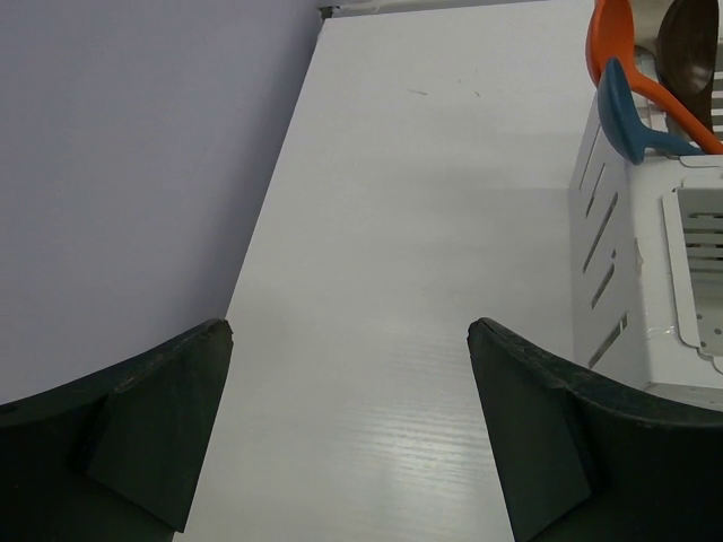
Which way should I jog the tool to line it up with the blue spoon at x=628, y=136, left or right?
Right, no doubt.
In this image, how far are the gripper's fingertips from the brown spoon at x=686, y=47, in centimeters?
Close to 20.7 cm.
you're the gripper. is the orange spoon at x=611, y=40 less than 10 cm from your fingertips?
No
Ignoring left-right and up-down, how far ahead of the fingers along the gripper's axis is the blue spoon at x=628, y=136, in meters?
It's 0.057 m.
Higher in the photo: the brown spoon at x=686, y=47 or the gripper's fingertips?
In the photo, the brown spoon at x=686, y=47 appears higher than the gripper's fingertips.
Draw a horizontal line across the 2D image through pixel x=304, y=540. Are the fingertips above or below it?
In the 2D image, the fingertips are above pixel x=304, y=540.
